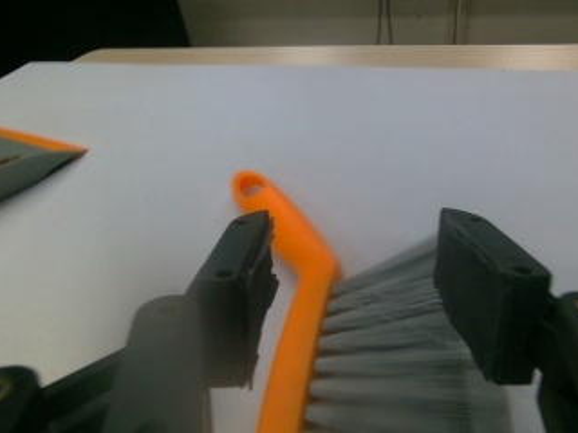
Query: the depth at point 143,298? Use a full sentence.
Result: Point 143,298 is at a depth of 8.1 in.
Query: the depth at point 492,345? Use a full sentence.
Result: Point 492,345 is at a depth of 2.8 in.
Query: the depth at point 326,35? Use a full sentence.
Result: Point 326,35 is at a depth of 55.7 in.
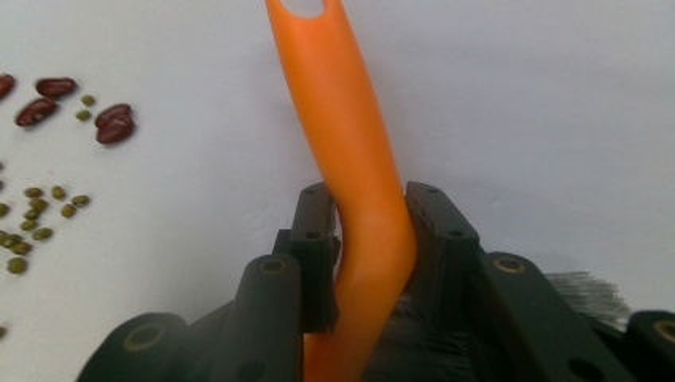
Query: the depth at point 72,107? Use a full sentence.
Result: Point 72,107 is at a depth of 5.8 in.
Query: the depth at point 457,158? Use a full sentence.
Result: Point 457,158 is at a depth of 5.1 in.
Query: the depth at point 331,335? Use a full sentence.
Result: Point 331,335 is at a depth of 3.2 in.
